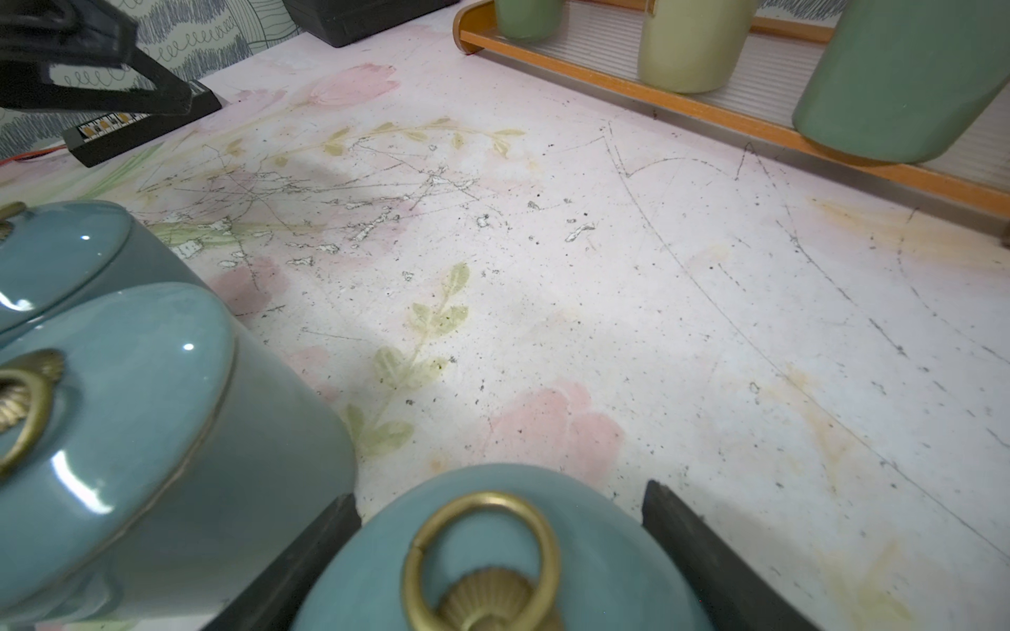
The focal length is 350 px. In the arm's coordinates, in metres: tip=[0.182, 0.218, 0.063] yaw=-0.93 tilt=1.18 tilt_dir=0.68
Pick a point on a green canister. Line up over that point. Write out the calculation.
Green canister: at (913, 69)
Spot straight below the gripper: (514, 547)
Error right in the image ≈ 0.204 m
Error up in the image ≈ 0.173 m
Image right, in the arm's axes = (cos(yaw), sin(yaw)) = (cos(-0.93), sin(-0.93)) = (0.598, -0.802)
Image up, in the arm's axes = (-sin(yaw), cos(yaw)) = (0.802, 0.598)
Move = error right × image right + error up × image up = 0.204 × (0.598, -0.802) + 0.173 × (0.802, 0.598) = (0.261, -0.060) m
New position = tip + move = (0.182, 0.218) + (0.261, -0.060) = (0.443, 0.158) m
Length of the move = √(0.261² + (-0.060)²) = 0.268 m
Already lined up (within 0.02 m)? 0.268 ≥ 0.02, so no
